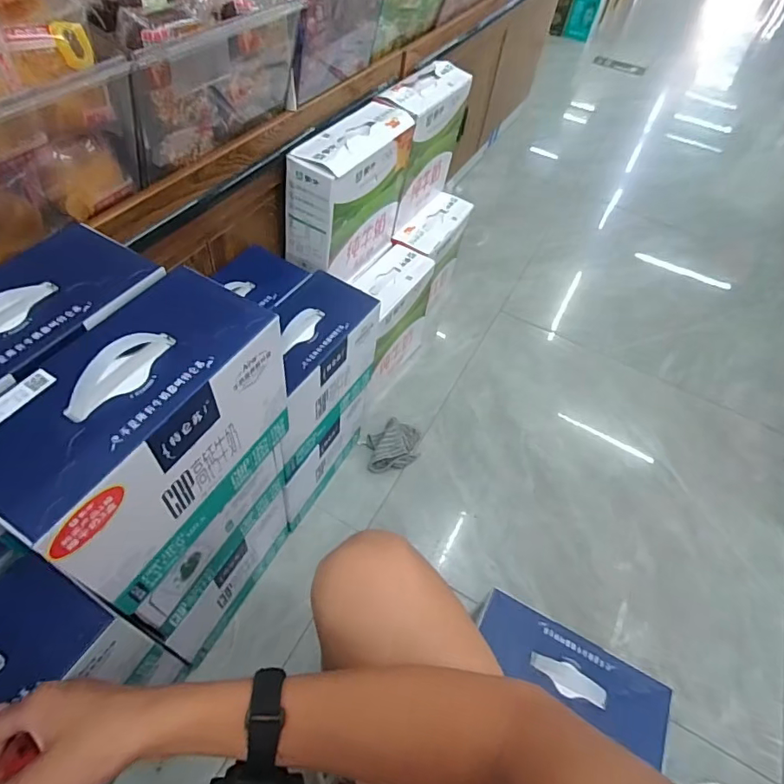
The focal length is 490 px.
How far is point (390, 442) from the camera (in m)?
1.072
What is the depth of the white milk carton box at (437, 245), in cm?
127.2
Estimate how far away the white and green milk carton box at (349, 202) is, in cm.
94.1
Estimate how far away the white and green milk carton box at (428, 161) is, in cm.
108.5
